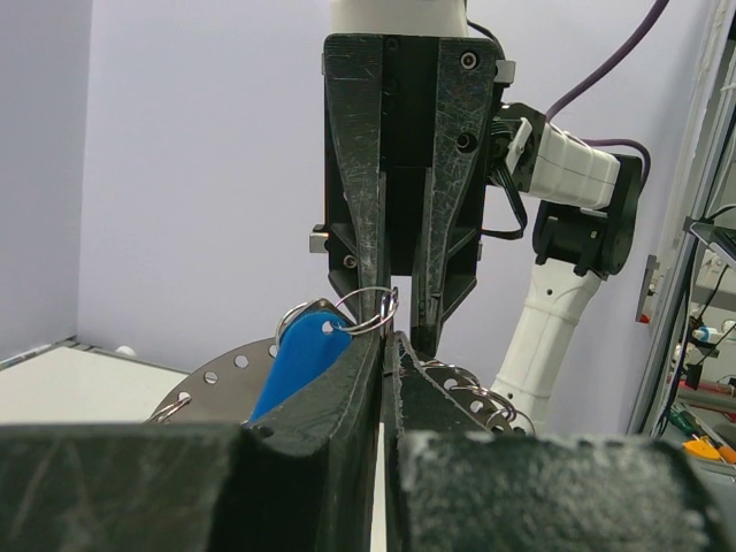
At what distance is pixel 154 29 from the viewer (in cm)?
86.1

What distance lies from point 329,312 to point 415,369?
0.045 meters

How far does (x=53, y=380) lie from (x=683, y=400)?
135.4 centimetres

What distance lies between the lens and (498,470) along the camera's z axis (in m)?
0.031

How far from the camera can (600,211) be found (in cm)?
50.2

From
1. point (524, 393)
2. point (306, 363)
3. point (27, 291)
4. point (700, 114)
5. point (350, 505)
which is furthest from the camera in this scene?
point (27, 291)

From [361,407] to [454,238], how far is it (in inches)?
4.65

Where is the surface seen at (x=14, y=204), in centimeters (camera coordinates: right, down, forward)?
(-55.1, -11.2, 81.0)

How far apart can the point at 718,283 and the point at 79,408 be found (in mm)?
972

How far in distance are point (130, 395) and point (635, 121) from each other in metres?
0.904

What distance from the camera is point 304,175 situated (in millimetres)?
852

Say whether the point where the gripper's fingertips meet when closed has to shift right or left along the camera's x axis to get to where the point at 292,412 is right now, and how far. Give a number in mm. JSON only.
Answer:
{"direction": "left", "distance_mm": 17}

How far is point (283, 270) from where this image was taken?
0.888m

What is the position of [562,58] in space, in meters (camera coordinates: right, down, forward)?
(0.310, -0.346, 0.770)

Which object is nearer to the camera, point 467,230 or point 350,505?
point 350,505

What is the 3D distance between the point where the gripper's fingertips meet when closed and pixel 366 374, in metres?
0.044

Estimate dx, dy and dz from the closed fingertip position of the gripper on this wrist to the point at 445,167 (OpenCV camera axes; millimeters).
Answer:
(24, -58, 31)

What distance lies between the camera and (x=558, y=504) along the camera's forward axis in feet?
0.096

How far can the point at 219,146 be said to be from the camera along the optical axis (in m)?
0.874

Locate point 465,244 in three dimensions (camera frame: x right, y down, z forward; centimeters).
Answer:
(4.0, -1.3, 20.3)

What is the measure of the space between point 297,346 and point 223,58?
0.833 metres

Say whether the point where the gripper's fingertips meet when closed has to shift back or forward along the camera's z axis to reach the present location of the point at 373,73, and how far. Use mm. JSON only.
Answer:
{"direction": "forward", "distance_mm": 39}

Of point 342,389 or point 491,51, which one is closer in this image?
point 342,389

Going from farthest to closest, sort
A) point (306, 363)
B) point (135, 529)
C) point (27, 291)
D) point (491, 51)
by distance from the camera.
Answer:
point (27, 291), point (491, 51), point (306, 363), point (135, 529)

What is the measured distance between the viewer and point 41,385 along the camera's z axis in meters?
0.772

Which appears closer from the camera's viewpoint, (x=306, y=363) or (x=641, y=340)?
(x=306, y=363)

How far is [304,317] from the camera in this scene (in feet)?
0.464
